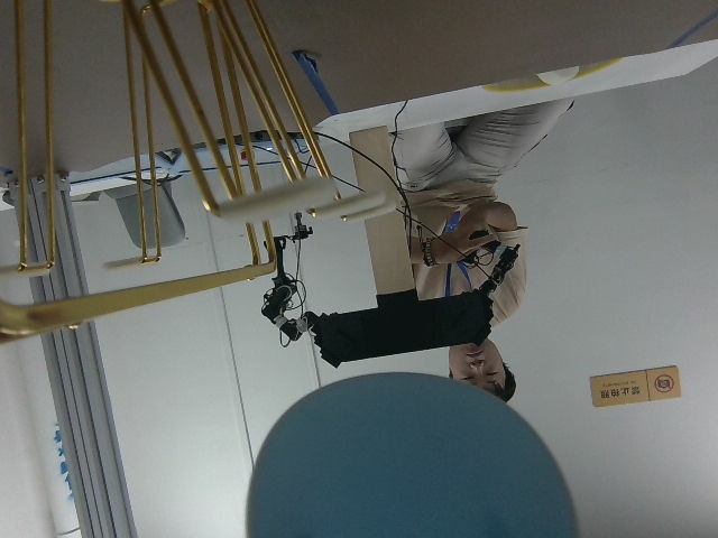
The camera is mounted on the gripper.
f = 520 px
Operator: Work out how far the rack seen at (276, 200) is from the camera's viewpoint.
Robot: 4.6 inches.
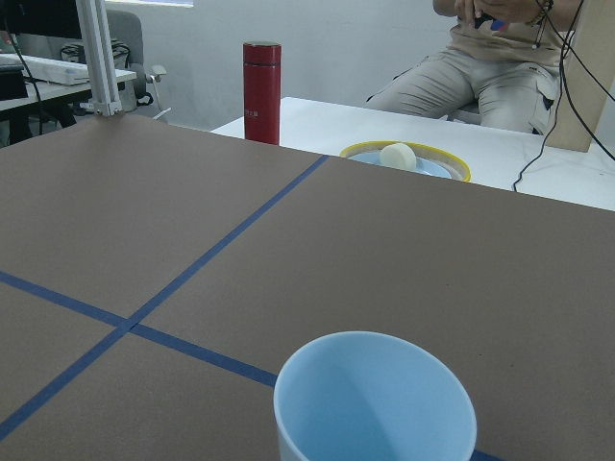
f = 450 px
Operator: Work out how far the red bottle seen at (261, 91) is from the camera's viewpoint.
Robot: 29.7 inches.
